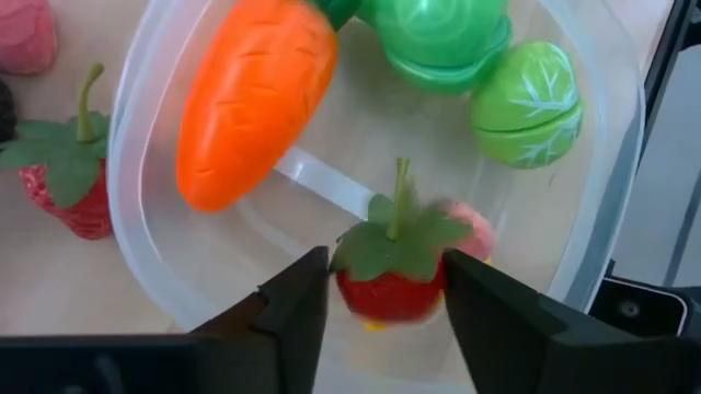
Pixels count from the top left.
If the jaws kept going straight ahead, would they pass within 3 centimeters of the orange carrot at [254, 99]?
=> no
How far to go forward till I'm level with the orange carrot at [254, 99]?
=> 0.6 centimeters
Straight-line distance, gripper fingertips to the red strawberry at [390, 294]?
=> 1.7 centimeters
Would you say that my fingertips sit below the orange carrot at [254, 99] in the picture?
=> yes
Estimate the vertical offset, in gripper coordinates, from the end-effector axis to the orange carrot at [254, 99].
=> 4.8 centimeters up
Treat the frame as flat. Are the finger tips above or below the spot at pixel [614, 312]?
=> above
